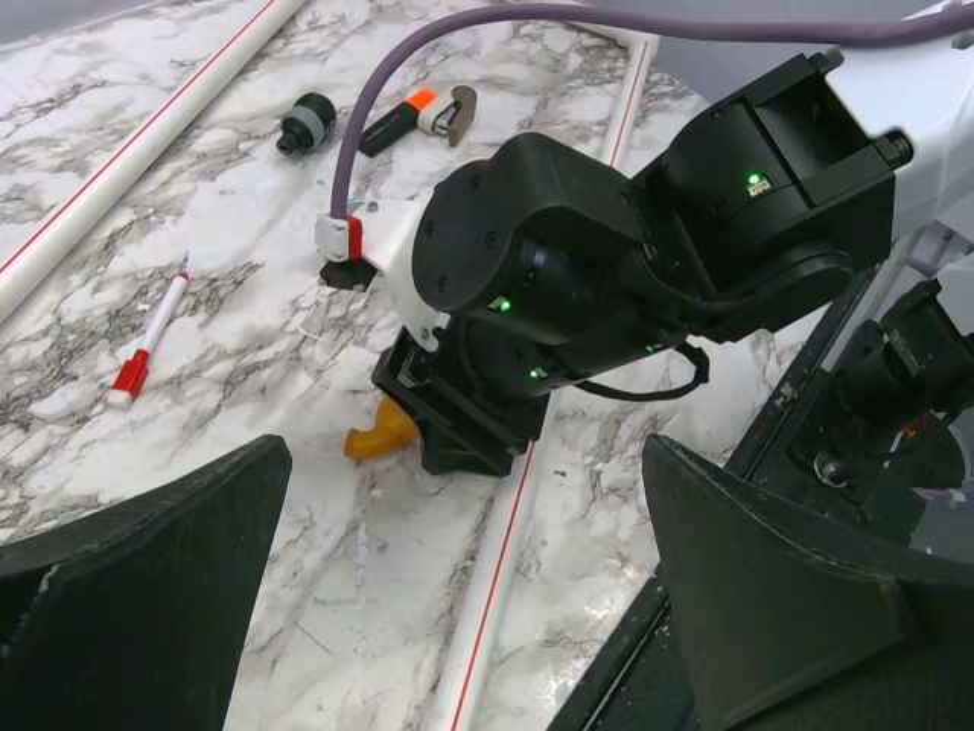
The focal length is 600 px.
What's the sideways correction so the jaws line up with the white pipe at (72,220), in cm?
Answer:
30.0 to the left
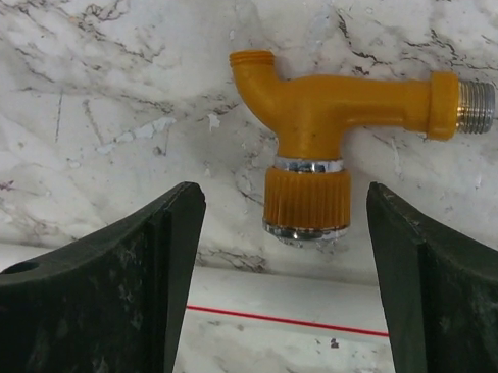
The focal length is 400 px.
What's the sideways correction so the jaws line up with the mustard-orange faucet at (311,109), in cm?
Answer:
1.2 to the right
